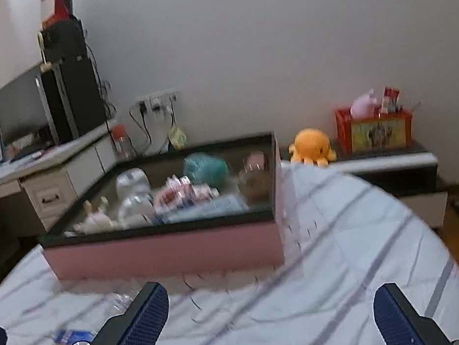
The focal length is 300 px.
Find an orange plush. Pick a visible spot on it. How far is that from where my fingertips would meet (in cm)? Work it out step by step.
Where the fingertips would meet: at (271, 290), depth ≈ 12.9 cm
Orange plush: at (312, 148), depth ≈ 119.7 cm
Forward = object depth - fingertip depth = 119.7 - 12.9 = 106.8 cm
Right of the fingertips ≈ 17.3 cm
Down from the fingertips ≈ -27.0 cm
Distance = sqrt(forward^2 + right^2 + down^2) = sqrt(106.8^2 + 17.3^2 + (-27.0)^2) = 111.5 cm
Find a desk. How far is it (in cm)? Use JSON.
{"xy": [44, 170], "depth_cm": 101.0}
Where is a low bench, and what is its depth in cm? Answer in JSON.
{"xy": [393, 160], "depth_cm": 116.6}
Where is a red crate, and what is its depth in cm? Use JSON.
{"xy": [375, 129], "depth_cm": 122.7}
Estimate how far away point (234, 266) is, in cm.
27.6
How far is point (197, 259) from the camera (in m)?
0.27
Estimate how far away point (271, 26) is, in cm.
121.5
